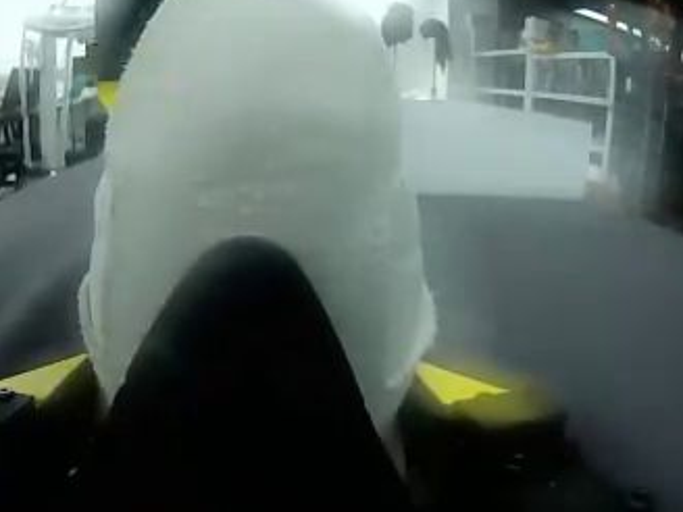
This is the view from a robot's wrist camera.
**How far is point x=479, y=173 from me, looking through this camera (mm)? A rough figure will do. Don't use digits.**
Four hundred sixty-six millimetres.

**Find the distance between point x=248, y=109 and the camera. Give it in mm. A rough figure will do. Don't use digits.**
Seventy-six millimetres.

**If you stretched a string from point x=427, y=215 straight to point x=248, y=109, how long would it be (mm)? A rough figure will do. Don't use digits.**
Three hundred seventeen millimetres.

